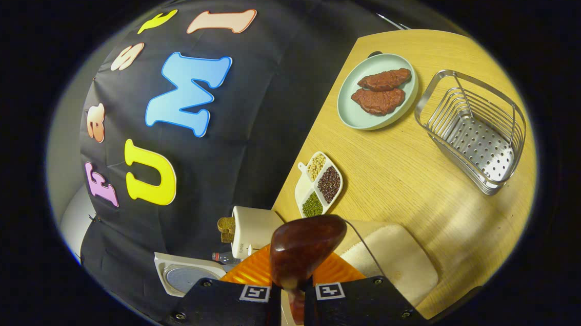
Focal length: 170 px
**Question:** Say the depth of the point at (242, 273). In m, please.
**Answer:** I'd say 0.08 m.

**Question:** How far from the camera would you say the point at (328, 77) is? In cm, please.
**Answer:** 52 cm.

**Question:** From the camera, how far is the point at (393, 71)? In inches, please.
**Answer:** I'd estimate 8 in.

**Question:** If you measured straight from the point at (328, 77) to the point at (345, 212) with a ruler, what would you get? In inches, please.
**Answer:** That's roughly 20 in.

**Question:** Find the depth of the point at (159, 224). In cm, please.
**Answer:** It's roughly 63 cm from the lens.

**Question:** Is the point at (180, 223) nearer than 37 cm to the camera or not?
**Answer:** No

